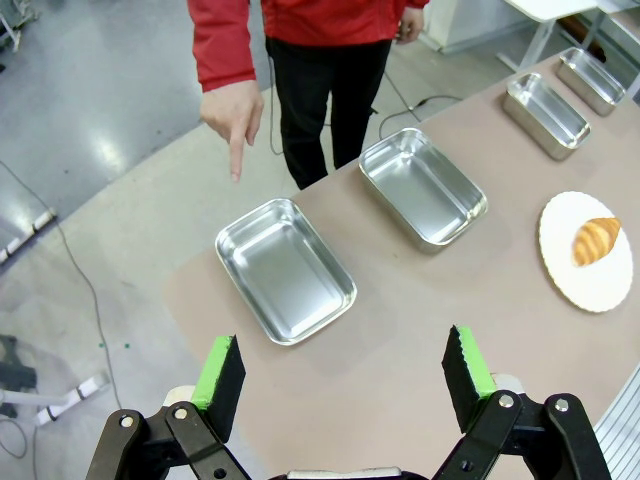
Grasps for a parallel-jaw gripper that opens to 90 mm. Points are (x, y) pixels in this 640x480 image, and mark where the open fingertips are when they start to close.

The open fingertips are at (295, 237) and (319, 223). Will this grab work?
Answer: Yes

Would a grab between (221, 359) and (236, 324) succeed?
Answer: No

